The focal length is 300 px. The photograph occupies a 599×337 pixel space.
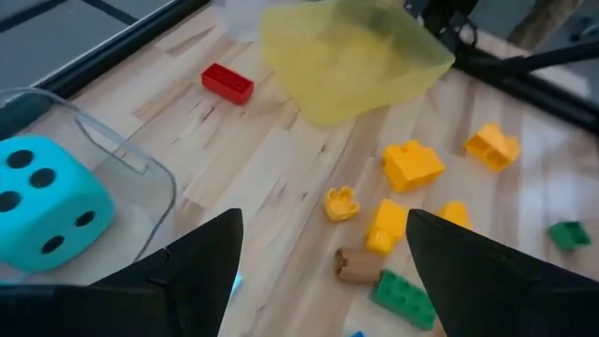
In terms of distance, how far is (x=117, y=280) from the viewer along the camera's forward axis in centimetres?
5.9

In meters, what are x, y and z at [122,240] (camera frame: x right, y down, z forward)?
(-0.174, 0.067, 0.293)

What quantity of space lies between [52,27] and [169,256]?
2.10 m

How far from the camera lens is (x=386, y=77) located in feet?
1.69

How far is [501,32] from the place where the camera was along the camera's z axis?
2470 mm

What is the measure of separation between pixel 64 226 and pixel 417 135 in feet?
1.43

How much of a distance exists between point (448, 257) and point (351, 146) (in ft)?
1.12

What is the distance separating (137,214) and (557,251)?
20.29 inches

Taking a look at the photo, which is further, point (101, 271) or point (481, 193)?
point (481, 193)

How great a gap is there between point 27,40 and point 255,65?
1.70m

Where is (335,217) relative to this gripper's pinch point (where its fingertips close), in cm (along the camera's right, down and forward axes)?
(2.8, 3.3, 23.3)

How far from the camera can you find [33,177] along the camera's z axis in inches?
8.82

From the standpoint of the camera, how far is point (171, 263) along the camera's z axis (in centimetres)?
6.6

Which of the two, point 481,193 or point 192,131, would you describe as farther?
point 481,193

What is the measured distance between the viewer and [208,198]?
0.33m

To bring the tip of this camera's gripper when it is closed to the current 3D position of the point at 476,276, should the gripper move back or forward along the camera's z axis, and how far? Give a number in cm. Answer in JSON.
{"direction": "back", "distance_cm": 3.9}

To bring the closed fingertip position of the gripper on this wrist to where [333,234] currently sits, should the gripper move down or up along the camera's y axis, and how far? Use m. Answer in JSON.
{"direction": "down", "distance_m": 0.052}

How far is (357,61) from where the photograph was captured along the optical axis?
523 millimetres

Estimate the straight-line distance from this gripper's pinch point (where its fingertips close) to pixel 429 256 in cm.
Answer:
3.4

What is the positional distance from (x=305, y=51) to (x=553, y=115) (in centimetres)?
47.6

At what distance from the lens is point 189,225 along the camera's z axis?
314 mm

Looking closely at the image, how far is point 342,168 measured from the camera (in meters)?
0.39

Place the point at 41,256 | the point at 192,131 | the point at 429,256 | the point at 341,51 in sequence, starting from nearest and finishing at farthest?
the point at 429,256 → the point at 41,256 → the point at 192,131 → the point at 341,51

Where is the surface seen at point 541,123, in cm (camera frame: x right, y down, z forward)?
(43.3, -8.7, 54.1)

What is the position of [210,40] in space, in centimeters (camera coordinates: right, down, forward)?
(-14.3, -20.4, 47.2)

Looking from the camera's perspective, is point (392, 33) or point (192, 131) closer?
point (192, 131)

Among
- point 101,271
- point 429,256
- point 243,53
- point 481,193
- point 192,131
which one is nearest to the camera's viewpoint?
point 429,256
